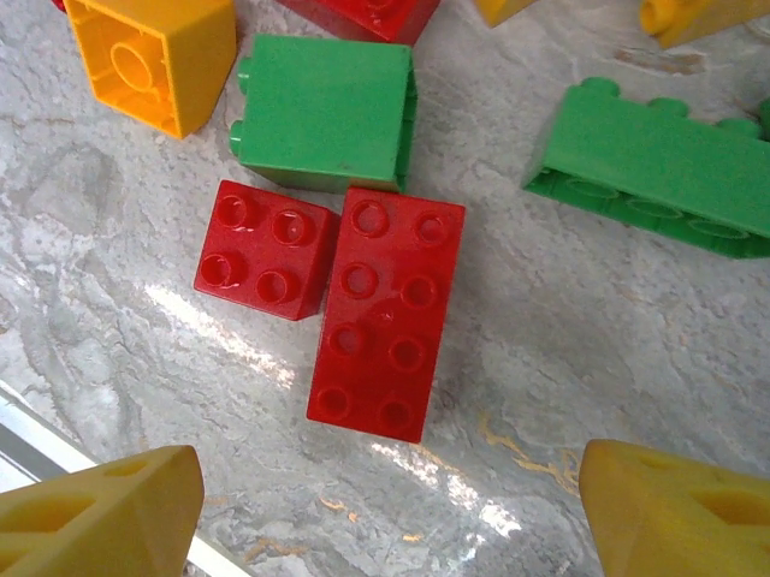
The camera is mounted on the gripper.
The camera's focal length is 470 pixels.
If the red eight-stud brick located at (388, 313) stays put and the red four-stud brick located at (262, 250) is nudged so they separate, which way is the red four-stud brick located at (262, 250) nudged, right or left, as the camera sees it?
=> left
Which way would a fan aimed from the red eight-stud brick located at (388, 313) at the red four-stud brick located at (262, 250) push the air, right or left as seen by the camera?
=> left
